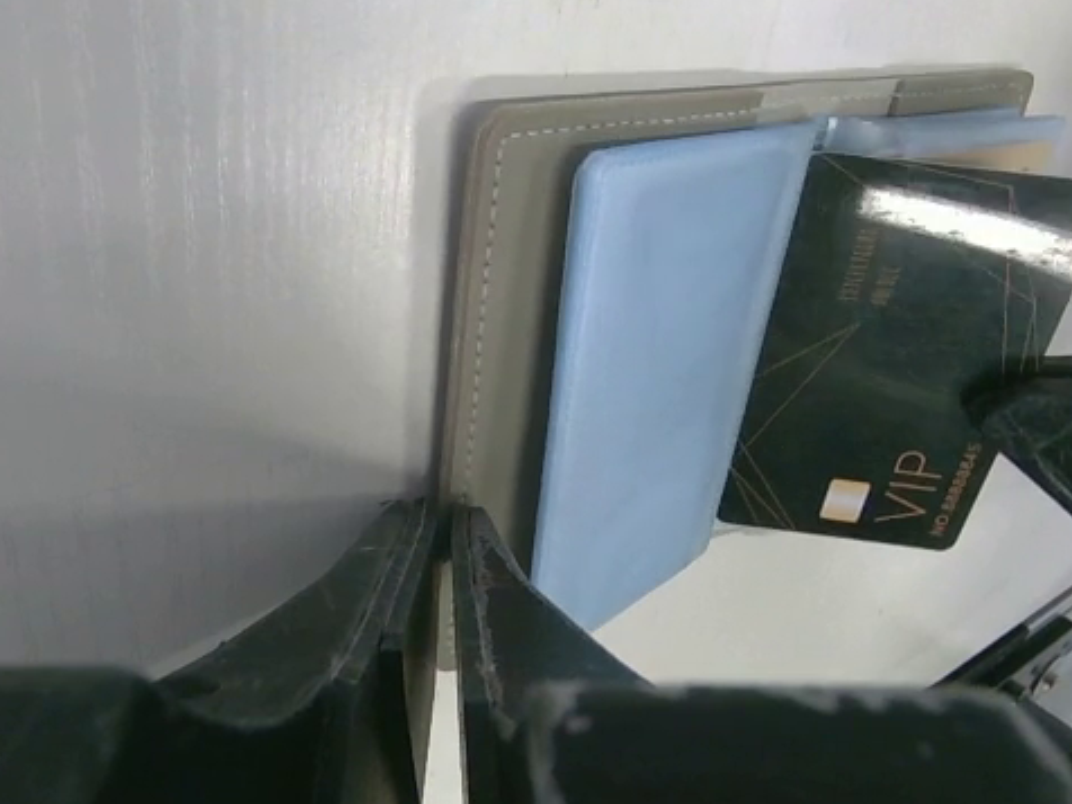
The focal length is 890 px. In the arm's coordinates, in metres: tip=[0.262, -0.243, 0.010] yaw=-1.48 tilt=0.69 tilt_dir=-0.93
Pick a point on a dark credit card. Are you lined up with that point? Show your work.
Dark credit card: pixel (931, 275)
Where the gripper would land if lowered vertically: (426, 502)
Offset right in the image ≈ 0.097 m
Offset up in the image ≈ 0.028 m
Image right, in the arm's axes = (cos(yaw), sin(yaw)) = (cos(-1.48), sin(-1.48)) = (0.091, -0.996)
Image up, in the arm's axes = (-sin(yaw), cos(yaw)) = (0.996, 0.091)
Move = offset right × image right + offset up × image up = 0.097 × (0.091, -0.996) + 0.028 × (0.996, 0.091) = (0.037, -0.094) m
New position = tip + move = (0.262, -0.243) + (0.037, -0.094) = (0.299, -0.337) m
Distance to move = √(0.037² + (-0.094)²) = 0.101 m
Lined up (within 0.02 m)? 0.101 ≥ 0.02, so no
